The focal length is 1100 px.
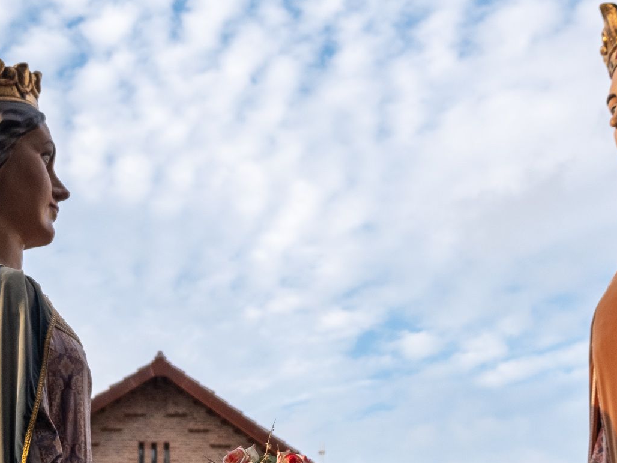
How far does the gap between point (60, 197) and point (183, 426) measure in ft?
61.0

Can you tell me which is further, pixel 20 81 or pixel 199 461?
pixel 199 461

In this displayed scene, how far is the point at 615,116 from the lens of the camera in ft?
12.8

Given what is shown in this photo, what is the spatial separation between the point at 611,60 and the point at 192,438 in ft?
61.2

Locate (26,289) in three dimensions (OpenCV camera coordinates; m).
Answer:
(-0.83, 0.17, 3.23)

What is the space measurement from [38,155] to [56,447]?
1182 mm

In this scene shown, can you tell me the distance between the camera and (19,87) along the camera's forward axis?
3.80 meters

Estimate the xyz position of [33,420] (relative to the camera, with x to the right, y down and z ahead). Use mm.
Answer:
(-738, 508, 2930)

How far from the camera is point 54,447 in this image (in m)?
2.93

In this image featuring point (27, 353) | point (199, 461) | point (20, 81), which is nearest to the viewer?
point (27, 353)

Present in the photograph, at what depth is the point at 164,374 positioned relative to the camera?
2212 centimetres

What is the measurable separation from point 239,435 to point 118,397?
2.53 metres

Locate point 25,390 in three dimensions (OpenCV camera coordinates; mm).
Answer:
(-771, 432, 2972)

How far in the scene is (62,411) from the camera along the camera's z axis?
327 cm

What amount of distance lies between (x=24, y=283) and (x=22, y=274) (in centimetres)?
5

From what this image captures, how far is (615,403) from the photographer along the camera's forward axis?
3517 millimetres

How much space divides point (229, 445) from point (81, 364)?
61.3 ft

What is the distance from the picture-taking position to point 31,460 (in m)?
2.86

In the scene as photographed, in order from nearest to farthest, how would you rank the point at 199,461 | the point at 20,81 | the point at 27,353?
the point at 27,353 < the point at 20,81 < the point at 199,461

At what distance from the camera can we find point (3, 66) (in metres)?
3.77

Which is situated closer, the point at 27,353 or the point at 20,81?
the point at 27,353

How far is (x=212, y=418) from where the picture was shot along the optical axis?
22.2m

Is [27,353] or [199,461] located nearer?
[27,353]
